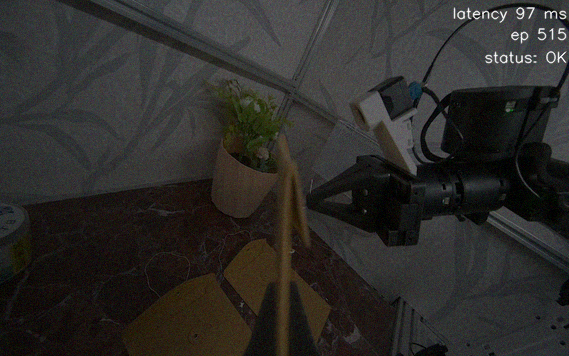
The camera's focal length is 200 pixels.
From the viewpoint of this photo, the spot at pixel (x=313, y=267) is 61.9 cm away.
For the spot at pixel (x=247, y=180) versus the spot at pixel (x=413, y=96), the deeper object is the spot at pixel (x=247, y=180).
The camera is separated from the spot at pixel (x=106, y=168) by 49.6 cm.
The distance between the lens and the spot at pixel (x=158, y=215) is 50.7 cm.
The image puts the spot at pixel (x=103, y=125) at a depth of 44.6 cm.
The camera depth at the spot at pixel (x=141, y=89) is 46.3 cm.
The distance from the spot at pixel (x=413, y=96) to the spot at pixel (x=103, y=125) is 58.6 cm.
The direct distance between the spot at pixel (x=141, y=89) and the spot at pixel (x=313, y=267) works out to 63.2 cm.
